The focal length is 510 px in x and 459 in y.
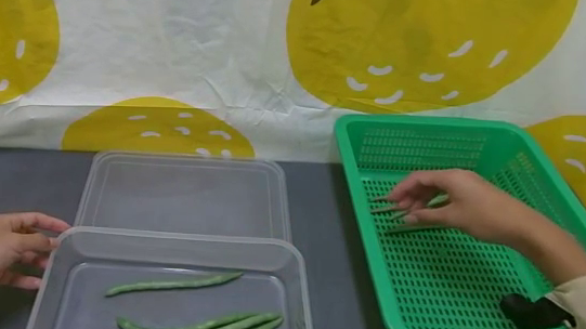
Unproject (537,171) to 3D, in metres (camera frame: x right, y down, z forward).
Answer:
(0.308, 0.003, 0.758)

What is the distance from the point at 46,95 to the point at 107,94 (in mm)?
88

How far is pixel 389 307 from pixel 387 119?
0.977 feet

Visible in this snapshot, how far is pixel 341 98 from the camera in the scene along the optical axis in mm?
743

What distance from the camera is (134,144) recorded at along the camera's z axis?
2.499 ft

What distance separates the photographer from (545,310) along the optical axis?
553 mm

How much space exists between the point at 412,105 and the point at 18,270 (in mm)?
562

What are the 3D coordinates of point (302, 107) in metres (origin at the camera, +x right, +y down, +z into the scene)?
(0.014, -0.088, 0.733)

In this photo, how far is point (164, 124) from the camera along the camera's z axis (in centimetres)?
73.8

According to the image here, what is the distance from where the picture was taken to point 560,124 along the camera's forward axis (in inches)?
31.55

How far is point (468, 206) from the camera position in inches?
23.48

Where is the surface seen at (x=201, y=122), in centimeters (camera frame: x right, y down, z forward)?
(-13.3, -6.6, 74.6)

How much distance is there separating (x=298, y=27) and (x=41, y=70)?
351 mm

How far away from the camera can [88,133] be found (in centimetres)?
73.6

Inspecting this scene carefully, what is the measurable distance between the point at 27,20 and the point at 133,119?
8.89 inches

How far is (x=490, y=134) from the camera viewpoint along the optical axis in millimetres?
787

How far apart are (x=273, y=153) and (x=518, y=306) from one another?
1.179 ft

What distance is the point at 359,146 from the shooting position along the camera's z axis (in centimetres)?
78.0
